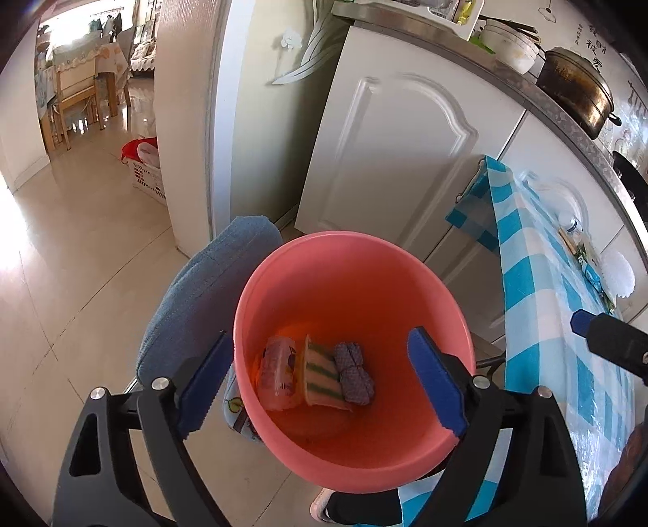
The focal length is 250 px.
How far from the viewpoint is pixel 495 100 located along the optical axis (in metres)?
0.312

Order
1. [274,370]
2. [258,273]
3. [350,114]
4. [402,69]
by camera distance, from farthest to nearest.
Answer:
[350,114] → [402,69] → [274,370] → [258,273]

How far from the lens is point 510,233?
0.252 meters

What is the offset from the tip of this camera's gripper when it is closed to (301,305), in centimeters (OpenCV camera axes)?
(-2.2, 1.5, 16.6)

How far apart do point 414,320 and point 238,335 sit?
19.5 centimetres

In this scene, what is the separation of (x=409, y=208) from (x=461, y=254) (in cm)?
18.7

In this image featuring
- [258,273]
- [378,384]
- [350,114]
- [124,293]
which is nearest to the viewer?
[258,273]

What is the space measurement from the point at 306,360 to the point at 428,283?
0.564 feet

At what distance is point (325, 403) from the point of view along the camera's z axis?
28.9 centimetres

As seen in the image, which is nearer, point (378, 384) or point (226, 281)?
point (226, 281)

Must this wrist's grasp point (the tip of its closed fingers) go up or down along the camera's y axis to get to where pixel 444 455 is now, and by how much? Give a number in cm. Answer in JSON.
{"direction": "down", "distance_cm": 10.4}

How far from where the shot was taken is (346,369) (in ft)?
1.114

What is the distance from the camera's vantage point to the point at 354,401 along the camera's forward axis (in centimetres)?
31.7

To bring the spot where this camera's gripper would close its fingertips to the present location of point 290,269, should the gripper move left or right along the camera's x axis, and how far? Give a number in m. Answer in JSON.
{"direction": "left", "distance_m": 0.027}

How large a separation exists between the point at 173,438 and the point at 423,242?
65.8 cm

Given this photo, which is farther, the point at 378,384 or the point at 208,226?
the point at 208,226

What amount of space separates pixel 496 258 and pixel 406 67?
504 mm

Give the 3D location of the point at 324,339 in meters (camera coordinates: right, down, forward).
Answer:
(0.006, 0.106, 0.343)

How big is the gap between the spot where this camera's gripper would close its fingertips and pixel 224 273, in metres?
0.135

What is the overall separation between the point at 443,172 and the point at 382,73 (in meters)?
0.254

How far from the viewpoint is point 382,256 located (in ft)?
0.821

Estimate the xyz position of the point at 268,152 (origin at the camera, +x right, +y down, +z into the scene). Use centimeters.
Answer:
(-13.3, -28.7, 58.1)

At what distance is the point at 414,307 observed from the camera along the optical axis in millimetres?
257

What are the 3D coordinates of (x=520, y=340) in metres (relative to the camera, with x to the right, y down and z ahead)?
(0.174, 0.066, 0.156)

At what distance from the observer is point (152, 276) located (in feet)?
2.249

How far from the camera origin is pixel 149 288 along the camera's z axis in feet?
2.163

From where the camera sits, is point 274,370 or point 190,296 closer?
point 190,296
